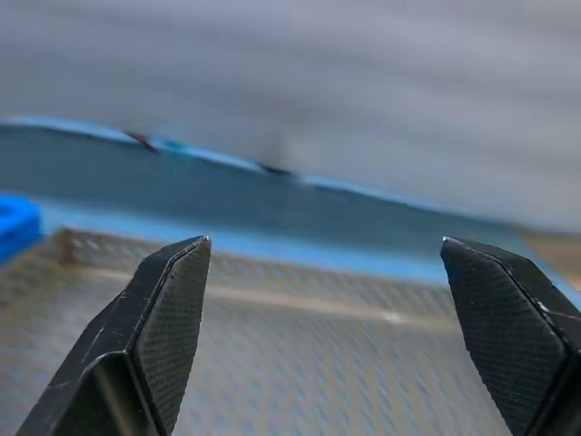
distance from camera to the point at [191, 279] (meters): 0.09
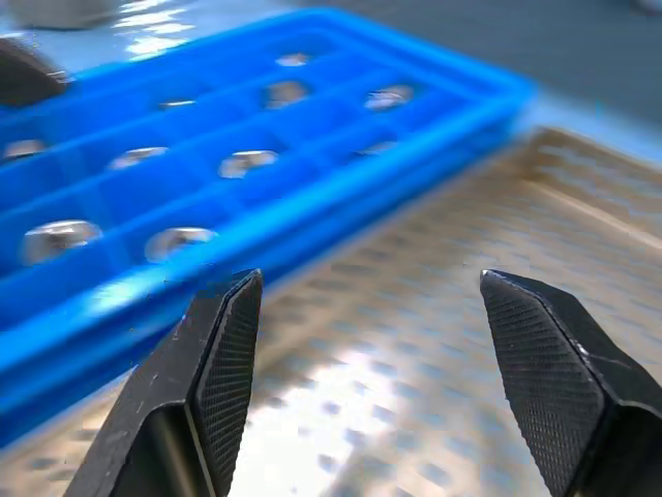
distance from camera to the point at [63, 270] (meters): 0.17
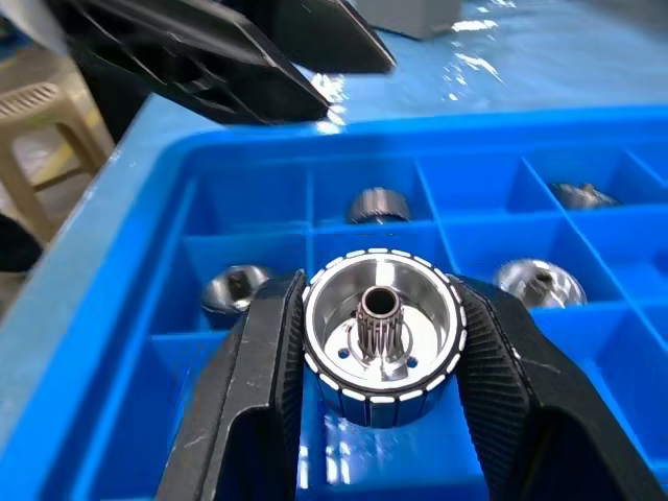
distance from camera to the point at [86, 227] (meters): 0.22
